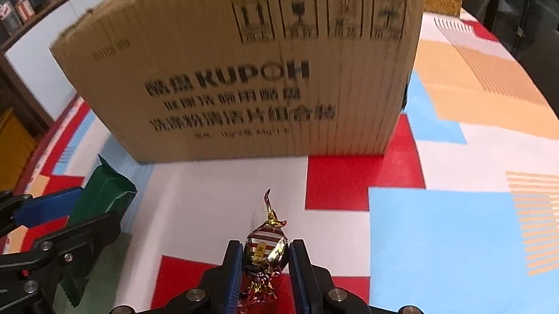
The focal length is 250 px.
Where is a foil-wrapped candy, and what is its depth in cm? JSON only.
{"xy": [267, 244], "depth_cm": 11.0}
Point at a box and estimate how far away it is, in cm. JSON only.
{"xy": [283, 46], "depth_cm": 11.2}
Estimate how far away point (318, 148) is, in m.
0.186
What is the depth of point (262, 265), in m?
0.105
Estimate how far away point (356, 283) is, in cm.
14.2
